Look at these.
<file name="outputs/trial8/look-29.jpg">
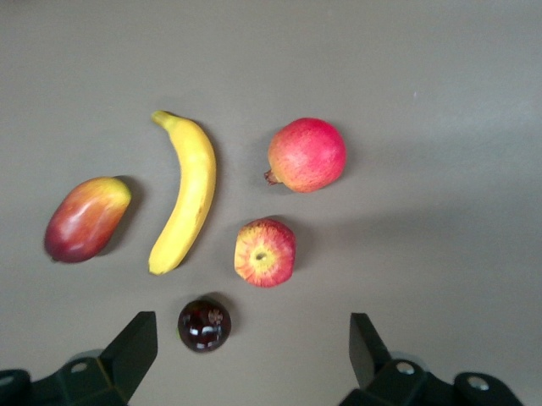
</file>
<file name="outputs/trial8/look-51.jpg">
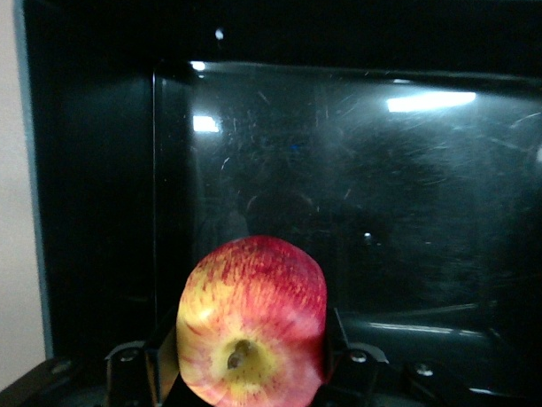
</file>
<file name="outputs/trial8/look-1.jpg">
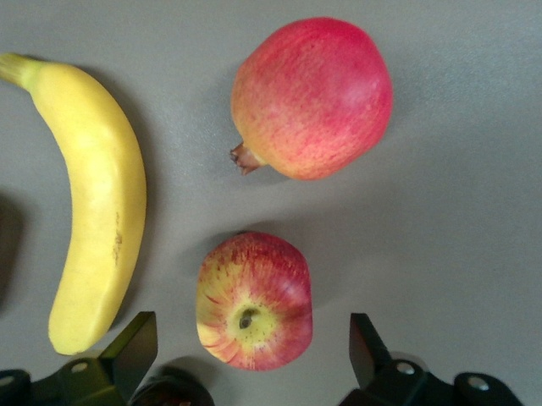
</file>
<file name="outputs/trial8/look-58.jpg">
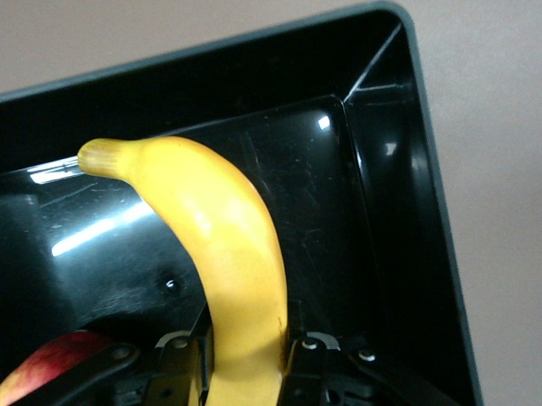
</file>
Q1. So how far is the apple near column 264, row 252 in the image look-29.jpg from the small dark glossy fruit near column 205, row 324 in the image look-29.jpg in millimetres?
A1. ~111 millimeters.

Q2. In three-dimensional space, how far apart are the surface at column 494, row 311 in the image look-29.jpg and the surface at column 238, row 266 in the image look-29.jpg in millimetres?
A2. ~299 millimeters.

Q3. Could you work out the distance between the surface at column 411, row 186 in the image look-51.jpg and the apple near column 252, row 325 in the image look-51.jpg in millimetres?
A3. ~151 millimeters.

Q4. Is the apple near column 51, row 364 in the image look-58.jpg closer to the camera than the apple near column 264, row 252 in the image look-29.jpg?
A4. Yes.

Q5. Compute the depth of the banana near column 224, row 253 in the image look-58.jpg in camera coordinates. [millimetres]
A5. ~130 millimeters.

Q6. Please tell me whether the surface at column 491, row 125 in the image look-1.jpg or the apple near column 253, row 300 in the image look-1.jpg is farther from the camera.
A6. The surface at column 491, row 125 in the image look-1.jpg.

